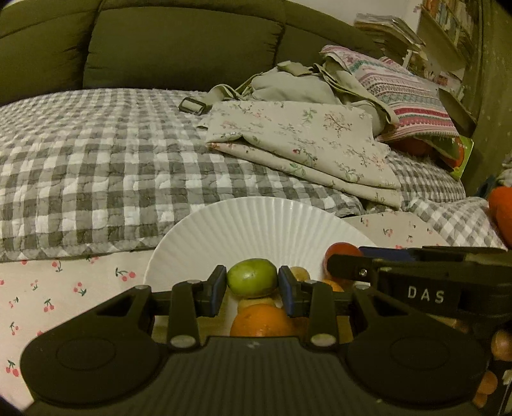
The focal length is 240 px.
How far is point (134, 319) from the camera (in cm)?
6.6
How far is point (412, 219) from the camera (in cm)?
30.1
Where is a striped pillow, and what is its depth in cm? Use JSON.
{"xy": [422, 114], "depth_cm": 41.3}
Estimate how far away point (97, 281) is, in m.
0.160
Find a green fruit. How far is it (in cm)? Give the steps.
Position in the image: (253, 277)
Edges: (251, 258), (253, 297)
Span in pixels = √((253 − 251)² + (297 − 258)²) = 39 px
True span ≈ 2.5 cm
Depth = focal length × true span / span in pixels = 240 × 2.5 / 39 = 15.4 cm
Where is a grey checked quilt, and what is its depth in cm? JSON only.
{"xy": [100, 171], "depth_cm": 19.0}
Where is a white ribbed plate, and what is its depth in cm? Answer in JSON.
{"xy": [285, 231], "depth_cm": 22.4}
